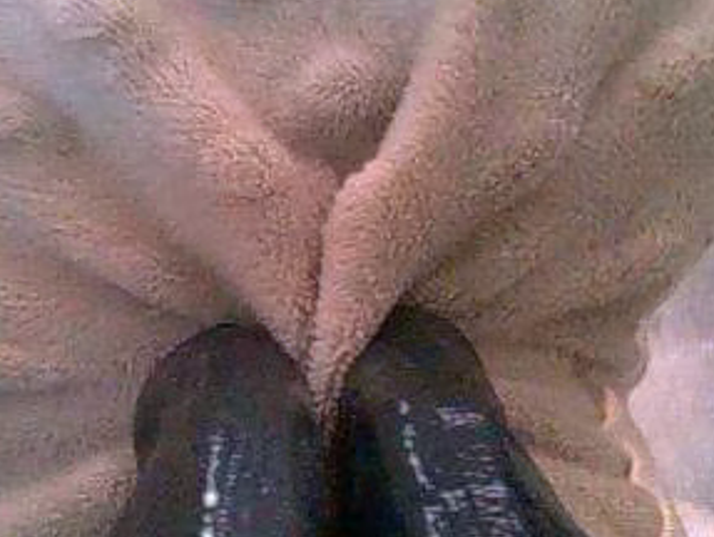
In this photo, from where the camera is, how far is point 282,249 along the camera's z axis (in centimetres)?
9.3

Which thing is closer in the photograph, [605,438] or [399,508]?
[399,508]

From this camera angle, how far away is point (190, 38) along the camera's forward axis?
0.096 metres

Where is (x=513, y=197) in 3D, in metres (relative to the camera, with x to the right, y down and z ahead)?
(0.015, -0.007, 0.100)

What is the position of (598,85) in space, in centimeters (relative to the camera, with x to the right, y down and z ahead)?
(2.3, -1.7, 10.2)

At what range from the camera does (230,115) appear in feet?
0.308

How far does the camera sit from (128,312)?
10.1cm

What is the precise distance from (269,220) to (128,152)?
0.050 ft

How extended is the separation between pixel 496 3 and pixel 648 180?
0.025 metres

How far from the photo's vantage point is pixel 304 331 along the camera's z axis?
91 millimetres

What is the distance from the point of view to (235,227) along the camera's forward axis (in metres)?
0.093

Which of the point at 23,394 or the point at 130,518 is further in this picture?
the point at 23,394

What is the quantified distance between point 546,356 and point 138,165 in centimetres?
5.3

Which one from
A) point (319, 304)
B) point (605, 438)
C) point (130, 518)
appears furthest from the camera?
point (605, 438)

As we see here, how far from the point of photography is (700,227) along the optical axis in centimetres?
11.5

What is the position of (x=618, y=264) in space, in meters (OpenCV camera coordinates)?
(0.027, 0.000, 0.112)

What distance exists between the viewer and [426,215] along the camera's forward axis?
0.094 metres

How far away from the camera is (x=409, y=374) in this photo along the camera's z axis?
0.274 ft

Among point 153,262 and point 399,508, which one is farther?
point 153,262

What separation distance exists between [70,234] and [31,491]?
0.028m

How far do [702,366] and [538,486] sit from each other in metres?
0.497

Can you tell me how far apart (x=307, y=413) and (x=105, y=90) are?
0.037m

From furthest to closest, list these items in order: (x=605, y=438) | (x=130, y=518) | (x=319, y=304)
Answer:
(x=605, y=438), (x=319, y=304), (x=130, y=518)
